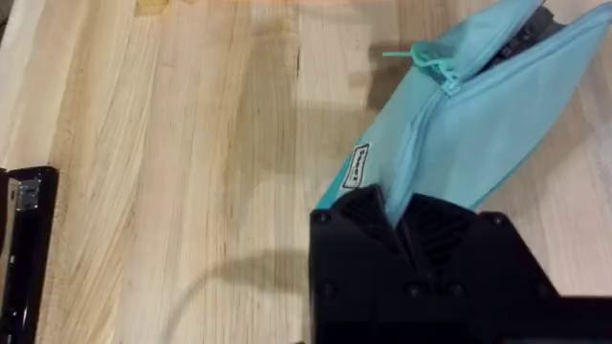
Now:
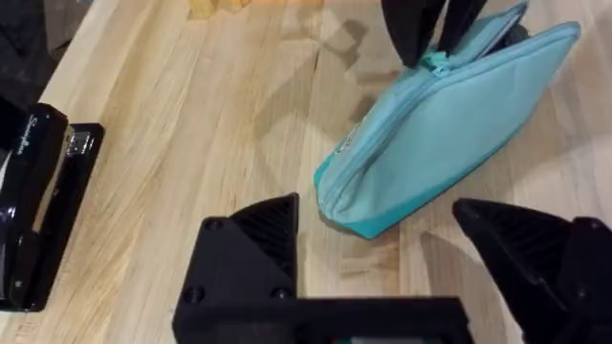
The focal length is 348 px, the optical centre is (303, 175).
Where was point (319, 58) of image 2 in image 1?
[301, 57]
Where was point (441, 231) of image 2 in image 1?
hidden
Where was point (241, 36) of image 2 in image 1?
[204, 34]
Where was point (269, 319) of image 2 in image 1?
on the gripper
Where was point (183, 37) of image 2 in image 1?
[133, 41]
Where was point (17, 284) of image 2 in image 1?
out of view
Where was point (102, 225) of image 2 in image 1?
[76, 291]
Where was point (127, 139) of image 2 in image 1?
[87, 180]
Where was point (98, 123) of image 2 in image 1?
[49, 166]
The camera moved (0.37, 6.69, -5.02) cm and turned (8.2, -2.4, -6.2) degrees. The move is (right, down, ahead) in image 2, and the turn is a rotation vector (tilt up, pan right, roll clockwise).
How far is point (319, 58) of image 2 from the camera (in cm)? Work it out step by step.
Same point in image 1: (301, 57)
Lens distortion: small
Without the rotation = (301, 57) rotated by (-8.2, 2.4, 6.2) degrees = (325, 111)
Parallax in y = 111 - 58 = 53 px
Pixels from centre = 111 - 175 = -64 px
Depth = (focal length × move down - pixels from centre × move ahead) / parallax = (348 × 6.69 - (-64) × (-5.02)) / 53 = (2328.12 - 321.28) / 53 = 2006.84 / 53 = 37.9 cm
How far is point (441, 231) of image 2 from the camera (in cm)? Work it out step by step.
Same point in image 1: hidden, so can't triangulate
Depth ≈ 28.5 cm
